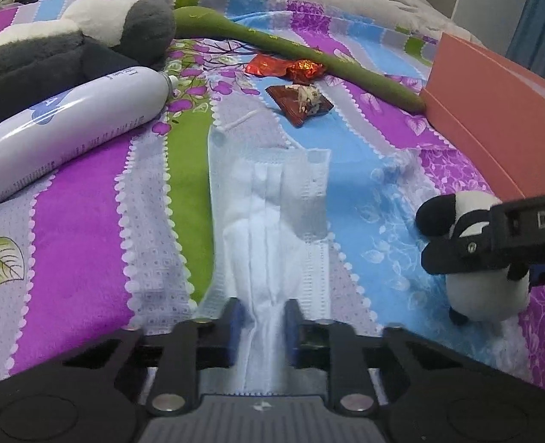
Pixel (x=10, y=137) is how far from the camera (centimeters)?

17.3cm

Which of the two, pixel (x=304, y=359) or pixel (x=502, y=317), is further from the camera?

Pixel (x=502, y=317)

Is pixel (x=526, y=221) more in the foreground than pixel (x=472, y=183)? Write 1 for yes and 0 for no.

1

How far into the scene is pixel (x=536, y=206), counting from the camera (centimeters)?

8.9cm

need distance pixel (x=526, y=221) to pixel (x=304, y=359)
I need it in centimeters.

9.7cm

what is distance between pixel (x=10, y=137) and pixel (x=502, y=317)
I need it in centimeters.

34.8cm

